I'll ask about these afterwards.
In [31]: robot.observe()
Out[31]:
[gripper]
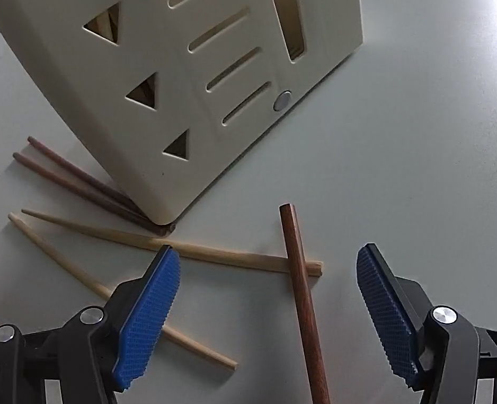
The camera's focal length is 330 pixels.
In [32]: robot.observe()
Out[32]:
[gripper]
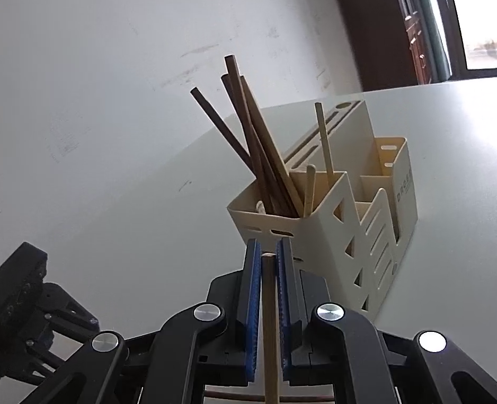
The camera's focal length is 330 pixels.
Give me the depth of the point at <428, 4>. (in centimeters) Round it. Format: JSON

{"answer_cm": 221}

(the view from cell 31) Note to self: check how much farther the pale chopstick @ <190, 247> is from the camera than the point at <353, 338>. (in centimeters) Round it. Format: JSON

{"answer_cm": 5}

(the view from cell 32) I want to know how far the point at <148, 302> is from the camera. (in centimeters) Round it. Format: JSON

{"answer_cm": 45}

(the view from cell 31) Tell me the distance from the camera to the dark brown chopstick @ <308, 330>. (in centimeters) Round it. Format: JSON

{"answer_cm": 14}

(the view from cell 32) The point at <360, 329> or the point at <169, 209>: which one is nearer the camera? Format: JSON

{"answer": "point at <360, 329>"}

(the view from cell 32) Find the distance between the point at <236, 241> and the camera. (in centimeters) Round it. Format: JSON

{"answer_cm": 50}

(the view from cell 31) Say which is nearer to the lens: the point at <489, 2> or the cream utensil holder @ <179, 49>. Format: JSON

{"answer": "cream utensil holder @ <179, 49>"}

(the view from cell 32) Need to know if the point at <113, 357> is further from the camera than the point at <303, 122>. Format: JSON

{"answer": false}

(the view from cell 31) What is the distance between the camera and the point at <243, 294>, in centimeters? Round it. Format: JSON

{"answer_cm": 16}

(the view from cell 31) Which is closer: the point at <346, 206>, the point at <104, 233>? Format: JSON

{"answer": "point at <346, 206>"}

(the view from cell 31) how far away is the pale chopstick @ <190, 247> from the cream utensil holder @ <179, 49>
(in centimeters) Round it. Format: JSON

{"answer_cm": 11}

